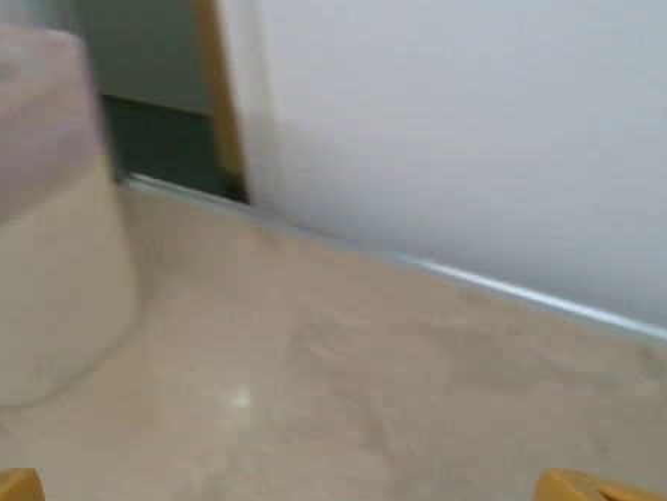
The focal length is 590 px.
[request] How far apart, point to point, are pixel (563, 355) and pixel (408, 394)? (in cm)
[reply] 15.7 centimetres.
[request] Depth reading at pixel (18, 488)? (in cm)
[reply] 8.1 centimetres.
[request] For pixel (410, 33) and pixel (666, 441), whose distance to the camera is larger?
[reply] Pixel (410, 33).
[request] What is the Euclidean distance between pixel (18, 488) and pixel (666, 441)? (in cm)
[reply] 53.9 centimetres.
